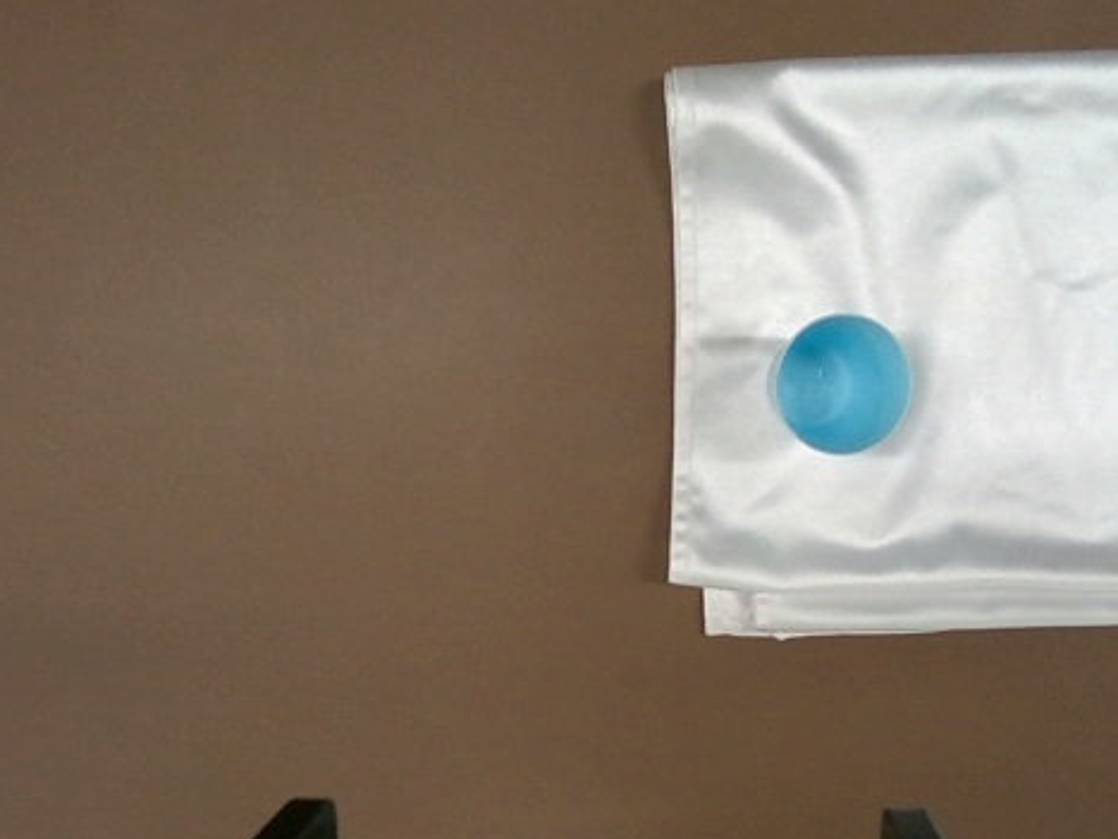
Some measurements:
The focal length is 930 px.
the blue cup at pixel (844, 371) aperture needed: 0.073 meters
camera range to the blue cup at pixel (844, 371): 0.495 meters
